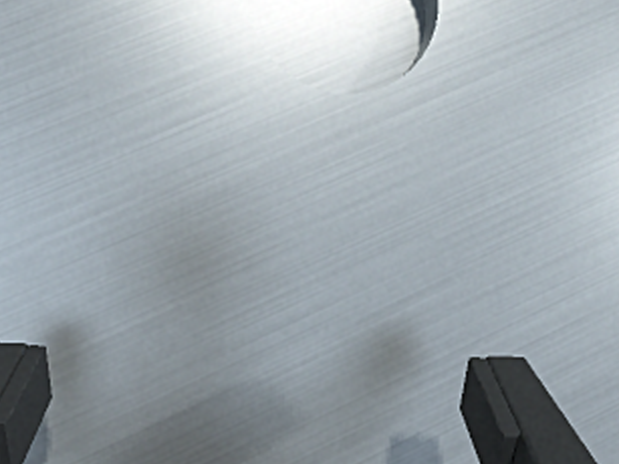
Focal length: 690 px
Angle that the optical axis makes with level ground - 80°
